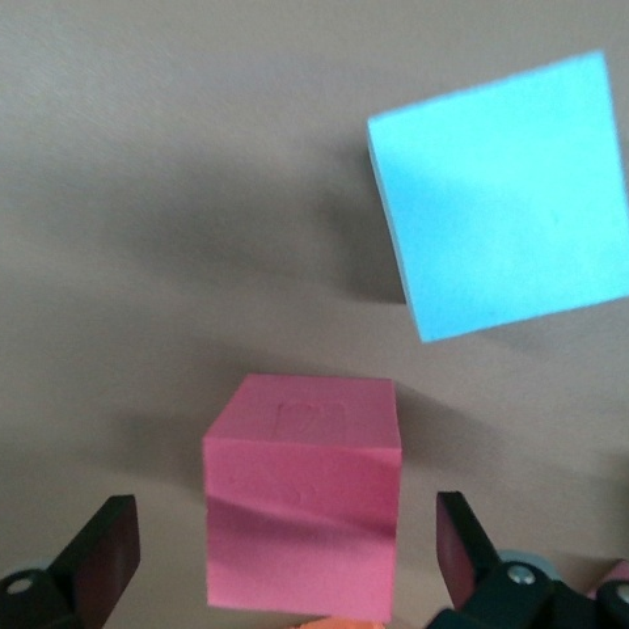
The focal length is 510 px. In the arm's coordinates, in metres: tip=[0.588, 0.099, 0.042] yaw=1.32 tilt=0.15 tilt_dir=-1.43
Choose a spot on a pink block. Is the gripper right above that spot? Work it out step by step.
Pink block: pixel (302, 451)
Where the gripper would land: (288, 501)
Error right in the picture ≈ 0.009 m
Error up in the picture ≈ 0.027 m
Picture right, in the arm's axes = (cos(yaw), sin(yaw)) = (cos(1.32), sin(1.32)) = (0.248, 0.969)
Picture up, in the arm's axes = (-sin(yaw), cos(yaw)) = (-0.969, 0.248)
Move = error right × picture right + error up × picture up = 0.009 × (0.248, 0.969) + 0.027 × (-0.969, 0.248) = (-0.024, 0.015) m
Goal = tip + move = (0.588, 0.099) + (-0.024, 0.015) = (0.564, 0.114) m
Length of the move = √((-0.024)² + 0.015²) = 0.028 m
Lined up (within 0.02 m)? 0.028 ≥ 0.02, so no
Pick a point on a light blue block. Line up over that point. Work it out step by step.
Light blue block: pixel (499, 176)
Where the gripper would land: (288, 501)
Error right in the picture ≈ 0.059 m
Error up in the picture ≈ 0.100 m
Picture right, in the arm's axes = (cos(yaw), sin(yaw)) = (cos(1.32), sin(1.32)) = (0.248, 0.969)
Picture up, in the arm's axes = (-sin(yaw), cos(yaw)) = (-0.969, 0.248)
Move = error right × picture right + error up × picture up = 0.059 × (0.248, 0.969) + 0.100 × (-0.969, 0.248) = (-0.082, 0.082) m
Goal = tip + move = (0.588, 0.099) + (-0.082, 0.082) = (0.506, 0.181) m
Length of the move = √((-0.082)² + 0.082²) = 0.116 m
Already lined up (within 0.02 m)? 0.116 ≥ 0.02, so no
